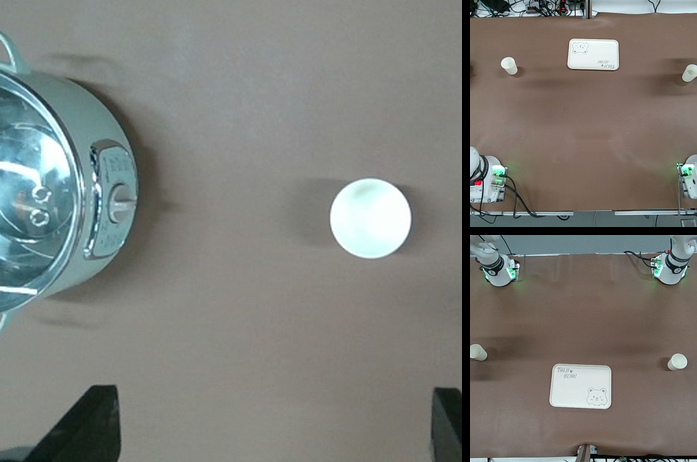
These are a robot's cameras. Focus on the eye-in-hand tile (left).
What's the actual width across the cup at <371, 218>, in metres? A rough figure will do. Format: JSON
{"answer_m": 0.08}
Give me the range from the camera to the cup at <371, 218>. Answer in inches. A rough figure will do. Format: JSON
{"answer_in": 20}
